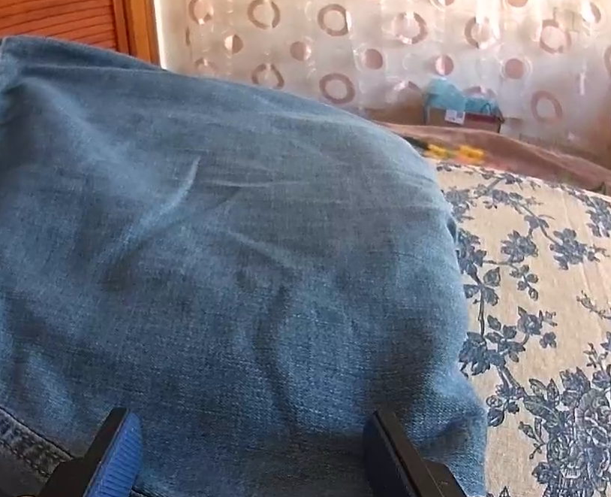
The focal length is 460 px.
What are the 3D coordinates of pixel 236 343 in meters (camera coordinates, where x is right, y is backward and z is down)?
(-0.020, -0.133, 0.028)

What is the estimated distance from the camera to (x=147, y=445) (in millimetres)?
111

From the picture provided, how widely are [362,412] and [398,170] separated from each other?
0.402 ft

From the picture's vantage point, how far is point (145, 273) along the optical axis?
0.157 meters

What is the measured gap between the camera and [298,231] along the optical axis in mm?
173

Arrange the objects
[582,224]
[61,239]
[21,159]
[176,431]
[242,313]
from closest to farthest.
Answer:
[176,431] → [242,313] → [61,239] → [21,159] → [582,224]

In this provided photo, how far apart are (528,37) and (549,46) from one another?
0.095 m

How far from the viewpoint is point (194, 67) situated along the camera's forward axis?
2.126 metres

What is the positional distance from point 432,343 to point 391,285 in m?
0.026

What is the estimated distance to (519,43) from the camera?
5.400ft

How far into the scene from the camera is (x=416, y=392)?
0.399 ft

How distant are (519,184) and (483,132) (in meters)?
1.026

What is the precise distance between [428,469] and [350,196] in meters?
0.123

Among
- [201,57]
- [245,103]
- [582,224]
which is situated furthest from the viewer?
[201,57]

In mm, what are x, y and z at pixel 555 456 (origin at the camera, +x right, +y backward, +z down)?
(96, -143, 74)

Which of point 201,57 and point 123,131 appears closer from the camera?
point 123,131

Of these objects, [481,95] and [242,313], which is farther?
[481,95]

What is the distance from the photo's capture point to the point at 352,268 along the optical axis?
0.157m

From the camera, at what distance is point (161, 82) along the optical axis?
0.251m

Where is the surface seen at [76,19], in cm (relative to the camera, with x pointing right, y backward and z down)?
(-55.7, -97.1, -60.3)

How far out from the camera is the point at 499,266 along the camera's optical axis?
9.66 inches

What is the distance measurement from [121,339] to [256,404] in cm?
5.0

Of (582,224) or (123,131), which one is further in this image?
(582,224)
